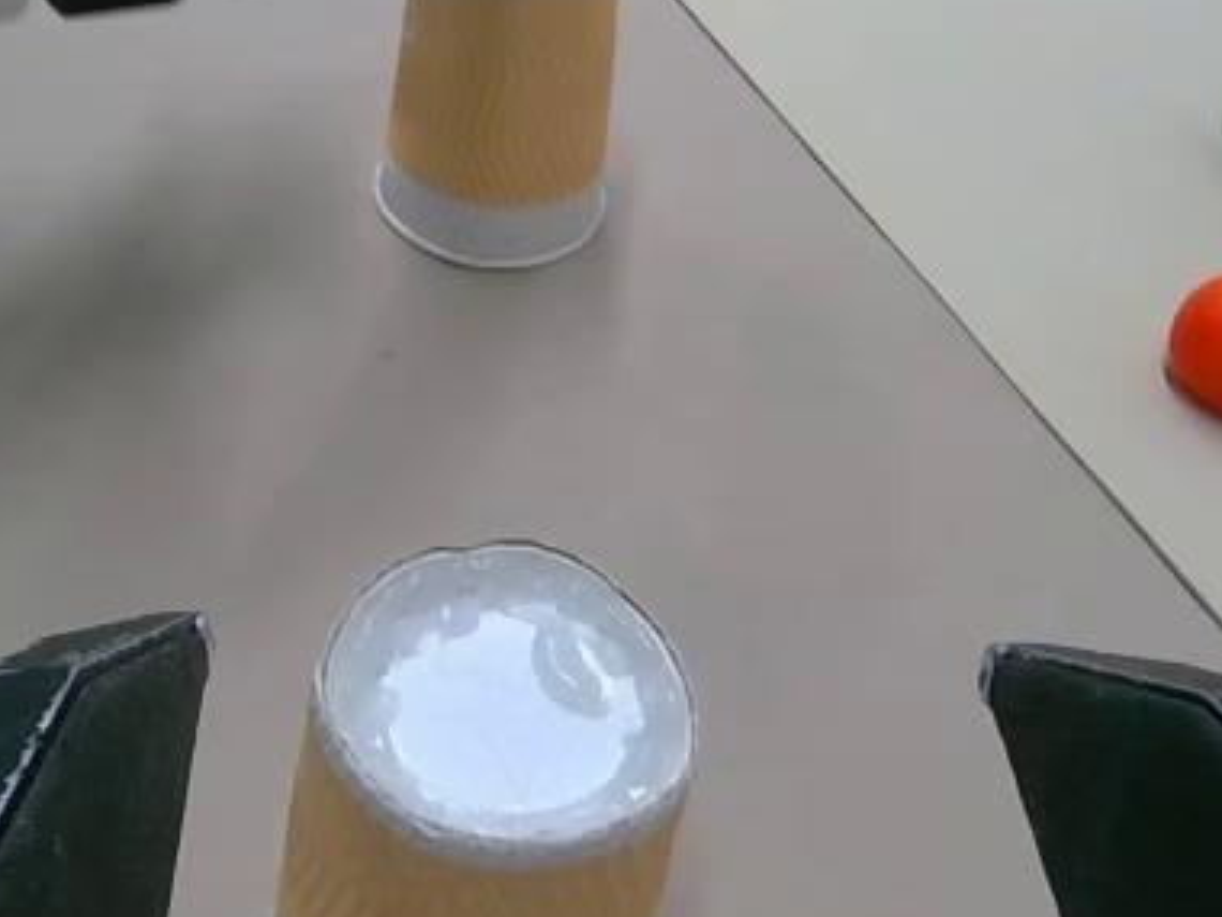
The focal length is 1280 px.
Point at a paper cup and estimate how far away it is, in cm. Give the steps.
Pixel: (500, 123)
Endpoints: (401, 61), (613, 75)
Span in the image = sqrt((613 - 401)**2 + (75 - 61)**2) = 212 px
Physical span ~ 5.7 cm
Depth = focal length * physical span / span in the image = 1280 * 5.7 / 212 = 34.4 cm
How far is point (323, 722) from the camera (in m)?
0.171
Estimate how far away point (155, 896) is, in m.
0.088
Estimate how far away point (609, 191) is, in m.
0.404
